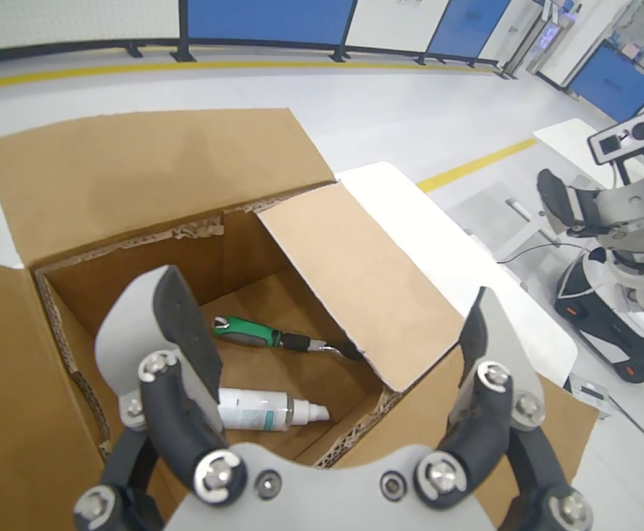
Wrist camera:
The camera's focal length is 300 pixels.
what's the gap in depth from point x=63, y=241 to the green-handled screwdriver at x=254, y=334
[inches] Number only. 5.7
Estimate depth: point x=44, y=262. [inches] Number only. 8.4
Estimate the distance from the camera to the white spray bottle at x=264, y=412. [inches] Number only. 11.9
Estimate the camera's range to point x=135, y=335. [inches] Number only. 3.1
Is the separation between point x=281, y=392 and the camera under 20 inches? Yes
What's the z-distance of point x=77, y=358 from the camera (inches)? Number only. 7.8
